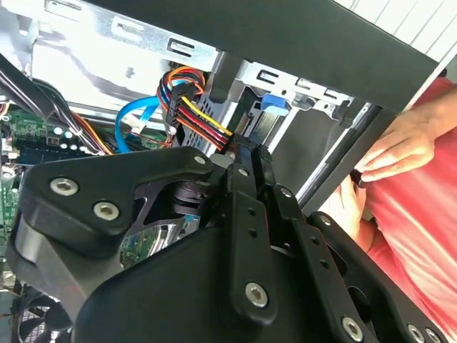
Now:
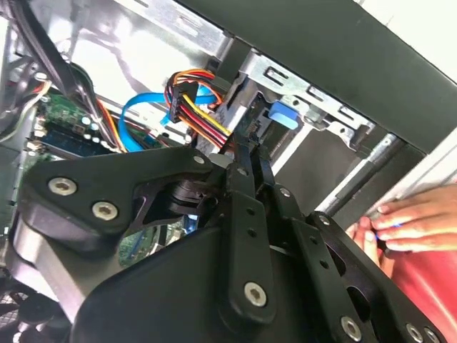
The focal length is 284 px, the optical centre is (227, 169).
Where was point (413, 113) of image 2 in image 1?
[386, 84]
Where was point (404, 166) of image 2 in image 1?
[381, 126]
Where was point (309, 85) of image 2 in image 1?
[297, 78]
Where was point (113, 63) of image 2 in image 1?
[71, 64]
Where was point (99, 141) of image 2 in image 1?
[77, 148]
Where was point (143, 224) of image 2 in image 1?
on the gripper
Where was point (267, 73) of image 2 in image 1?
[259, 76]
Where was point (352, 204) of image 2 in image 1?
[340, 167]
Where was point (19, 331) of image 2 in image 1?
[52, 339]
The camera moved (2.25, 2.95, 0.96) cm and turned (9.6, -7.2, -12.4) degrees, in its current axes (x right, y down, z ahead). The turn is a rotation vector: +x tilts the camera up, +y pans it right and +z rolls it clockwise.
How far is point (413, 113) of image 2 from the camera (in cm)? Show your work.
Match in image 1: (386, 84)
Lens distortion: small
Corrected for the turn = (386, 84) rotated by (-9.6, 7.2, 12.4) degrees = (442, 170)
Shift in y = 170 - 113 = 57 px
Pixels from centre = 170 - 169 = 1 px
Depth = (focal length * move down - pixels from centre * move ahead) / shift = (284 * 2.95 - 1 * 0.96) / 57 = (837.8 - 0.96) / 57 = 836.84 / 57 = 14.7 cm
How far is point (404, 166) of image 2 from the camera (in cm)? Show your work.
Match in image 1: (381, 126)
Lens distortion: small
Corrected for the turn = (381, 126) rotated by (-9.6, 7.2, 12.4) degrees = (431, 213)
Shift in y = 213 - 166 = 47 px
Pixels from centre = 213 - 169 = 44 px
Depth = (focal length * move down - pixels from centre * move ahead) / shift = (284 * 2.95 - 44 * 0.96) / 47 = (837.8 - 42.24) / 47 = 795.56 / 47 = 16.9 cm
